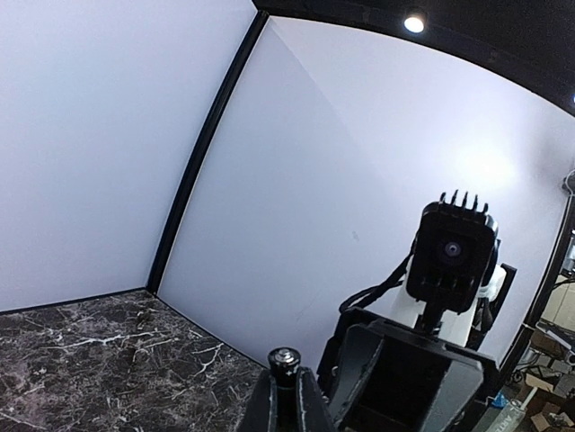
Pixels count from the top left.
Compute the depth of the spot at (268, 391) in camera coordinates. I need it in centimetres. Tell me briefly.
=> 7.5 cm.
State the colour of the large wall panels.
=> White
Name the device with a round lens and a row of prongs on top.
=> A camera
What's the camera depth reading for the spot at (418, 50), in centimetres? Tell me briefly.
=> Depth: 68.9 cm.
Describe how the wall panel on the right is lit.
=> Brightly, with a glare spot
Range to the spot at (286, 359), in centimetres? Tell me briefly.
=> 8.7 cm or so.
